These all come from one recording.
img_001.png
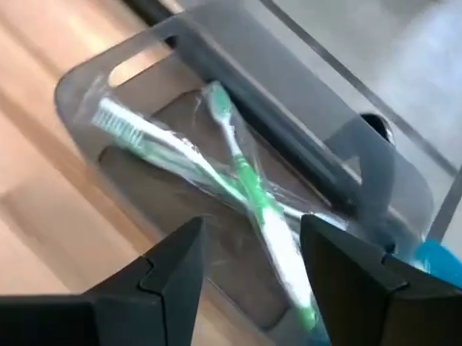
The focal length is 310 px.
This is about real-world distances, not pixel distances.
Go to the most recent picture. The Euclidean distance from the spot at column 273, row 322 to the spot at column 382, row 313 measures 6 inches.
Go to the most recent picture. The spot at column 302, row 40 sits 67 inches from the camera.
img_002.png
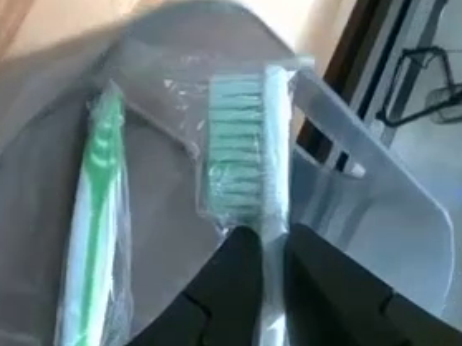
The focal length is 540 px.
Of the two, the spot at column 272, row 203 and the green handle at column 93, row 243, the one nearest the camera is the spot at column 272, row 203.
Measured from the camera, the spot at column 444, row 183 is 86 inches away.
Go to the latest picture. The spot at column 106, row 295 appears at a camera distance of 7 inches.
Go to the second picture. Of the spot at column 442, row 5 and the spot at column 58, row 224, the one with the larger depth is the spot at column 442, row 5.
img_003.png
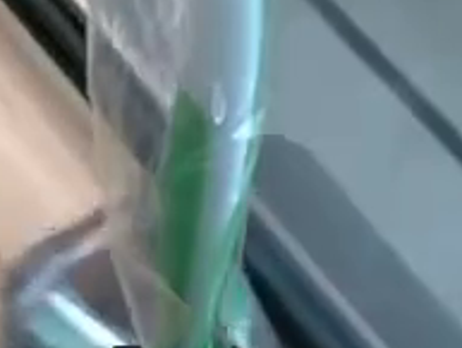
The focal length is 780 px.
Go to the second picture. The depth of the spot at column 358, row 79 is 9 inches.
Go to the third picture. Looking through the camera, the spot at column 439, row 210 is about 69 inches away.
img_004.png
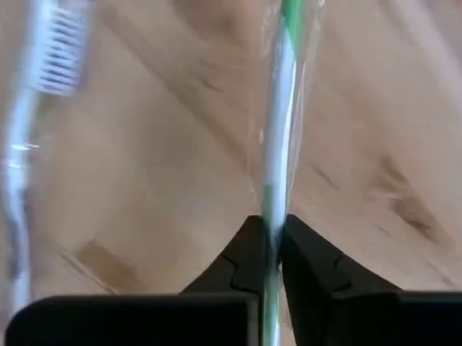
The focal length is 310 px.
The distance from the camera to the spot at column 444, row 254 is 6 inches.
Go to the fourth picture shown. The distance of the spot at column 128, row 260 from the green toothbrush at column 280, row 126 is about 3 inches.
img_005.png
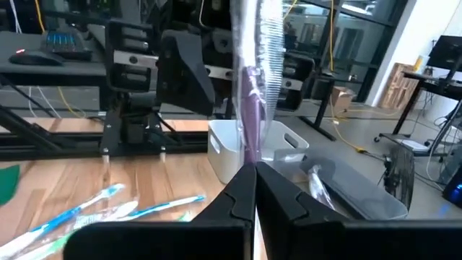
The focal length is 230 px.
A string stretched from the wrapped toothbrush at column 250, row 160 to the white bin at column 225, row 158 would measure 13 inches.
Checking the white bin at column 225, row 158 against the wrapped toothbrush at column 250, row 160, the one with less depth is the wrapped toothbrush.
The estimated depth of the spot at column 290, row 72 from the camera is 9 inches.
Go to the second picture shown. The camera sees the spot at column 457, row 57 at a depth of 79 inches.
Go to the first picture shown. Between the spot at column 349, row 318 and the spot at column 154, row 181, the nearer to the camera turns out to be the spot at column 349, row 318.
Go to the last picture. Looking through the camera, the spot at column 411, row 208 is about 79 inches away.
